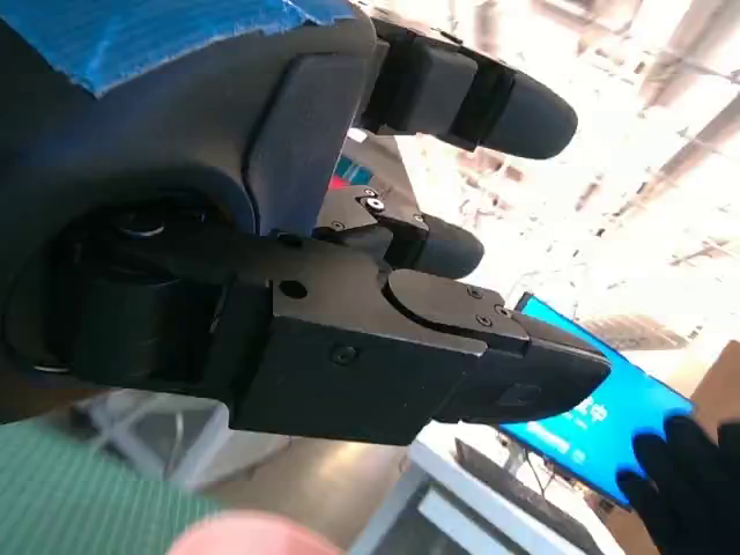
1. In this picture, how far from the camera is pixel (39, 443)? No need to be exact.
15 in
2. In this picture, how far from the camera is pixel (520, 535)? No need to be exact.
36 in
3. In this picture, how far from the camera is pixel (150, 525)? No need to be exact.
15 in
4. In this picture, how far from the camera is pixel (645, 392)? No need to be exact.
44 in
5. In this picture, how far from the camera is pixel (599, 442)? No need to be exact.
44 in
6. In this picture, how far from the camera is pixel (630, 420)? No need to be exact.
44 in
